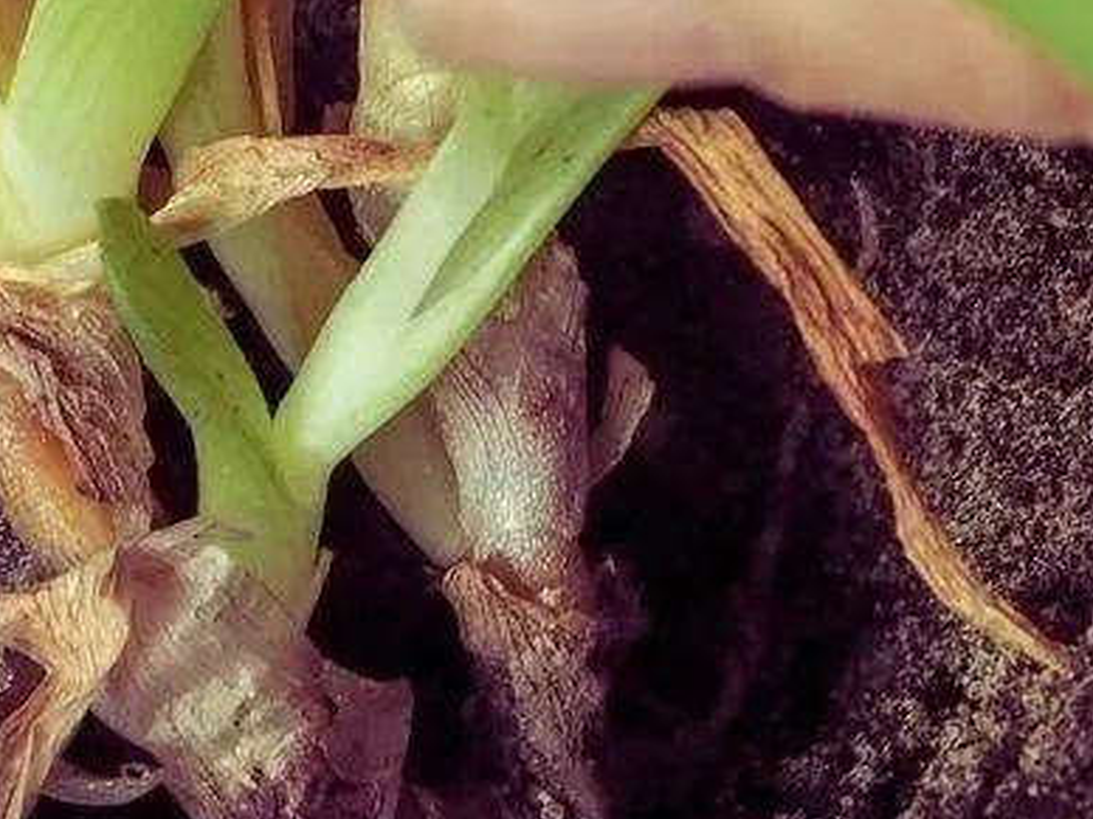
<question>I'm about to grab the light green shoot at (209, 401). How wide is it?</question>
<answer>0.004 metres</answer>
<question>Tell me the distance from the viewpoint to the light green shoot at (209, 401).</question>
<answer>0.155 metres</answer>
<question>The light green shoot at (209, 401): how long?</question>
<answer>0.021 metres</answer>
